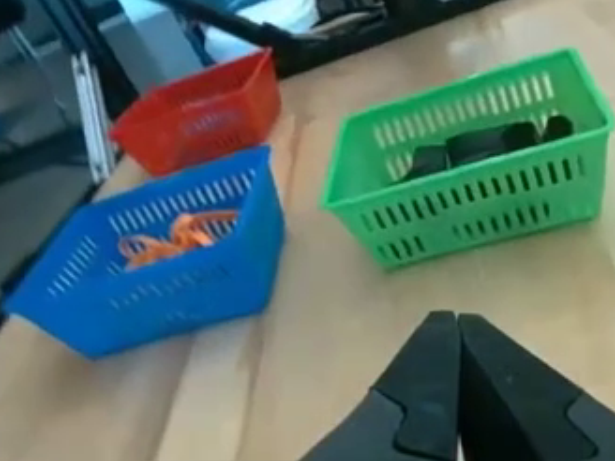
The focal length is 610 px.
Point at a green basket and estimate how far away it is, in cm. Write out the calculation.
Location: (522, 192)
Opposite edges: (322, 202), (614, 124)
Apparent span = sqrt((614 - 322)^2 + (202 - 124)^2) = 302 px
Real span ≈ 14.8 cm
Depth = focal length * real span / apparent span = 610 * 14.8 / 302 = 29.9 cm
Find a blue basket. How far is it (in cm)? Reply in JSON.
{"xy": [109, 310], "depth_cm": 34.1}
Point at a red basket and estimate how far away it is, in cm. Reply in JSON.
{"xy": [201, 117], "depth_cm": 54.5}
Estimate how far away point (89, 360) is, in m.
0.378
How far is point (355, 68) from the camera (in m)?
0.660
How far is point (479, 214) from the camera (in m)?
0.314
